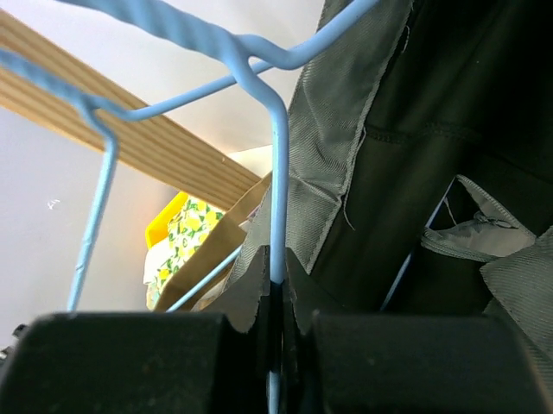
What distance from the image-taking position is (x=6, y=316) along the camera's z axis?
2.090ft

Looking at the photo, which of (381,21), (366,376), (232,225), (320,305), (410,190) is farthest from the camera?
(232,225)

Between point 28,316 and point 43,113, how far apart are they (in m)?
0.649

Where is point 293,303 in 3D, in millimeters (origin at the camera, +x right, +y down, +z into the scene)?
(3, 23, 85)

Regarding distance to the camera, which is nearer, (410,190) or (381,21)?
(381,21)

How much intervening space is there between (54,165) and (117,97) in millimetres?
619

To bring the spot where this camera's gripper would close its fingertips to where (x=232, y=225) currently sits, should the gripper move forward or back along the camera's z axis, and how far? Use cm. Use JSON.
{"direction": "forward", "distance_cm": 14.3}

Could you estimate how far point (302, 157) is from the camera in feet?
0.549

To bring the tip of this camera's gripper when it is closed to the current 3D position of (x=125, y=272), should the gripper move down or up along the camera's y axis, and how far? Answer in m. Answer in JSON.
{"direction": "down", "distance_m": 0.133}

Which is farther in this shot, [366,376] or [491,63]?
[491,63]

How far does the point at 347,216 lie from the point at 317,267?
31 millimetres

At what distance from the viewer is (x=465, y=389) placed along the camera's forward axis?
0.097 feet

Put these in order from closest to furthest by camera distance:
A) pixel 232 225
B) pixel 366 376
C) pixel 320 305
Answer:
pixel 366 376
pixel 320 305
pixel 232 225

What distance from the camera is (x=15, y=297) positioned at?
64.9 cm

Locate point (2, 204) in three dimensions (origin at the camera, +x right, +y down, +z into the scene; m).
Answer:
(-0.533, -0.011, 0.641)

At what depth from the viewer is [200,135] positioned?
30.23 inches

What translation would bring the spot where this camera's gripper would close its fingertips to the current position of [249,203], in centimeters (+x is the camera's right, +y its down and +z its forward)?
(-2.5, -2.5, 14.9)

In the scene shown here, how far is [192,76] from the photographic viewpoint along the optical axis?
56.4 centimetres

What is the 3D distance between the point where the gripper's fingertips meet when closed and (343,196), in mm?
50

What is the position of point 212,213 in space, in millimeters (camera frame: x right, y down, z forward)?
(-118, 5, 599)

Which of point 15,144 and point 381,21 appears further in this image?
point 15,144

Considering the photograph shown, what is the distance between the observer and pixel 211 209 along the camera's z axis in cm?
60.2

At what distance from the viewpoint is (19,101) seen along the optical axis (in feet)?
0.610

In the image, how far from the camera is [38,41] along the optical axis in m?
0.187

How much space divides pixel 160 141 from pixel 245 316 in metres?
0.212

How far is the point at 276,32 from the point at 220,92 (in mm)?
177
